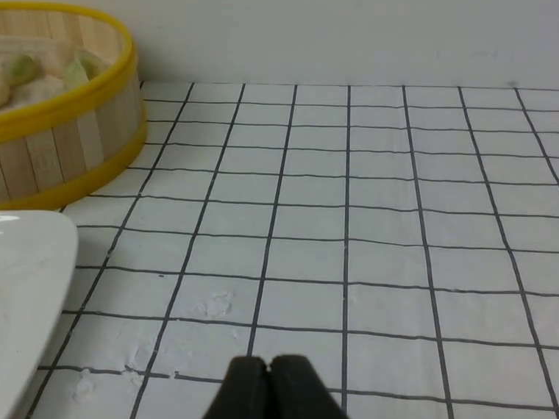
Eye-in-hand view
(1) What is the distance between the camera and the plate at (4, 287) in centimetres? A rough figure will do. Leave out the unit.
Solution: 37
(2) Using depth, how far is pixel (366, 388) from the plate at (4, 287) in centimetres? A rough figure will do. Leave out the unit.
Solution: 21
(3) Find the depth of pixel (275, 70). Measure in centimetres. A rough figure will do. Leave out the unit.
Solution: 61
